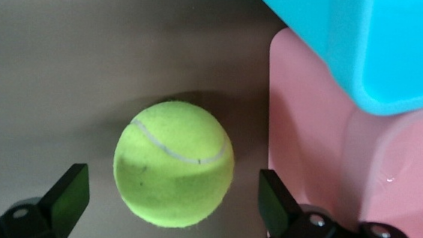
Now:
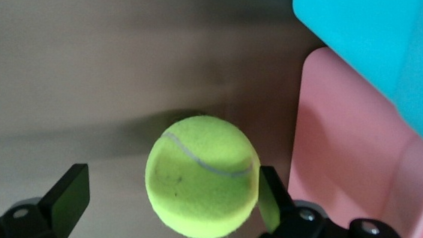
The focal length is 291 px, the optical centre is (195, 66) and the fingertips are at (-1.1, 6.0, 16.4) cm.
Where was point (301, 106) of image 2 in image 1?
[270, 91]
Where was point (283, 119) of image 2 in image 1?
[258, 106]
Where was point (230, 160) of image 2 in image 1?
[198, 146]
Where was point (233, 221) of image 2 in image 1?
[203, 208]
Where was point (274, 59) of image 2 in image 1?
[241, 45]
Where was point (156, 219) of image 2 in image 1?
[127, 210]
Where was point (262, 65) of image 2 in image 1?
[229, 51]
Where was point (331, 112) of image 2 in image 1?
[293, 94]
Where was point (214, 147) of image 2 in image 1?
[182, 133]
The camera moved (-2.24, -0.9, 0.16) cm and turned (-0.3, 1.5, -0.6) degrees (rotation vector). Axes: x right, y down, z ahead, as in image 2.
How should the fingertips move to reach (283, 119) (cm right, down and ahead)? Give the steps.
Same point in image 1: (258, 106)
Lens distortion: small
With the camera's turn undone = (258, 106) rotated by (0.3, -1.5, 0.6) degrees = (250, 105)
Shift in x = 250 - 283 = -33 px
Pixels from centre = 250 - 195 = 55 px
Depth = (focal length * move right - pixels from centre * move ahead) / shift = (291 * (-2.24) - 55 * 0.16) / (-33) = (-651.84 - 8.8) / (-33) = -660.64 / (-33) = 20.0 cm
Right of the camera = (x - centre x) * depth / focal length = (283 - 195) * 20.0 / 291 = 6.0 cm
Down from the camera = (y - centre y) * depth / focal length = (119 - 66) * 20.0 / 291 = 3.6 cm
Offset = (right, down, depth) - fingertips = (6.0, 3.6, 20.0) - (-1.1, 6.0, 16.4) = (7.1, -2.4, 3.6) cm
Between the fingers? no
